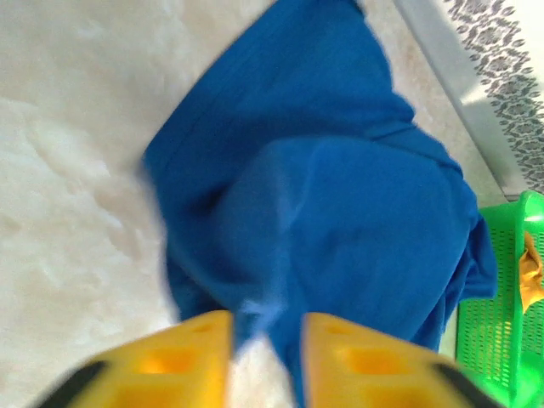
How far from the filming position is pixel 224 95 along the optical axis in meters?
0.255

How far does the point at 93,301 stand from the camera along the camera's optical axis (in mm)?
206

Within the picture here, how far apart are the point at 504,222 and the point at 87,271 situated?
0.590 m

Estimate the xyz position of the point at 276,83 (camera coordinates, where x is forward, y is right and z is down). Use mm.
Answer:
(275, 8, -101)

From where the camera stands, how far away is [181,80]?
0.243 metres

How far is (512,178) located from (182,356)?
0.920 m

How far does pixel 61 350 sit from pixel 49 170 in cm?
10.6

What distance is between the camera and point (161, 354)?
0.072 meters

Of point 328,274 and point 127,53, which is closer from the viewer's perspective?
point 127,53

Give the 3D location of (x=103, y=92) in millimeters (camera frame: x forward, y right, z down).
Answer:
(209, -103, -72)

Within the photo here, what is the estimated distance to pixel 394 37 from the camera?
0.443m

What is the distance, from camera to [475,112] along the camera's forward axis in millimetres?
626

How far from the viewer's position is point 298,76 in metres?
0.286

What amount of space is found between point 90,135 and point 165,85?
6.4 cm

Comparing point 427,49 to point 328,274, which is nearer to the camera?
point 328,274

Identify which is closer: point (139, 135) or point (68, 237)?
point (68, 237)

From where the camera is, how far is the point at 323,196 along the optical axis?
283 millimetres
